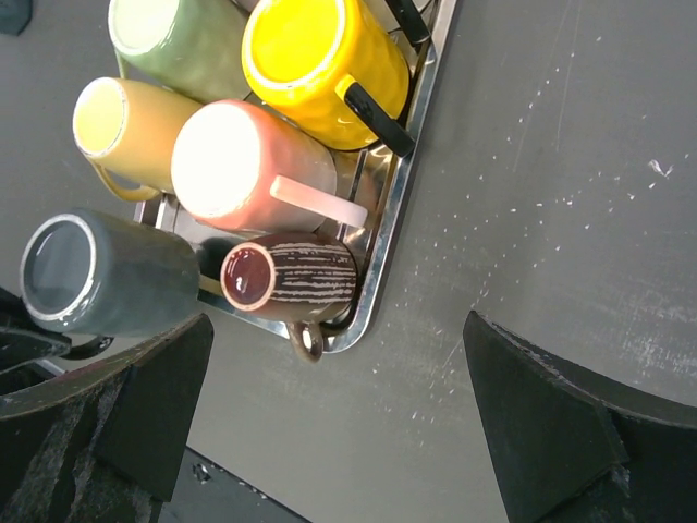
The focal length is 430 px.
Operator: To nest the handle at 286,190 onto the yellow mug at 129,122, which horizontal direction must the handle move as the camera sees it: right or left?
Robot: left
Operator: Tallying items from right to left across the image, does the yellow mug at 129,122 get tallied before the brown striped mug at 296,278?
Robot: no
